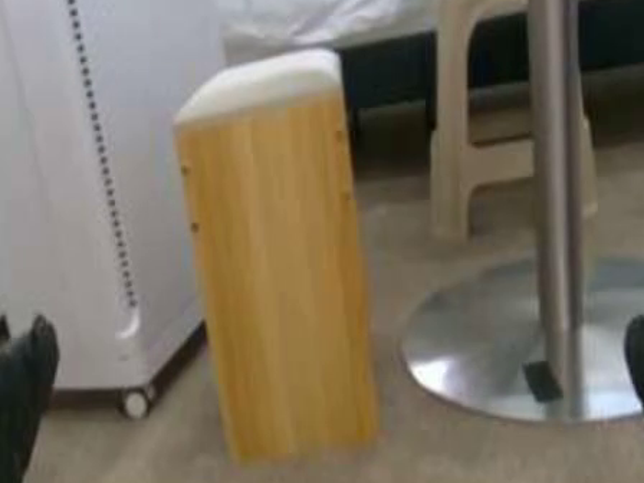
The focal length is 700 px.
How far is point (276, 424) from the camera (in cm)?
102.0
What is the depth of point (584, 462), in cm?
86.9
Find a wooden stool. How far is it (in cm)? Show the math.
Pixel: (260, 131)
Edges: (198, 265), (360, 246)
Size in pixels = sqrt((360 - 198)**2 + (265 - 246)**2) = 163 px
Physical size ~ 22.5 cm
Depth = focal length * physical size / size in pixels = 700 * 22.5 / 163 = 96.6 cm
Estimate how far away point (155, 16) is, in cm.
124.4
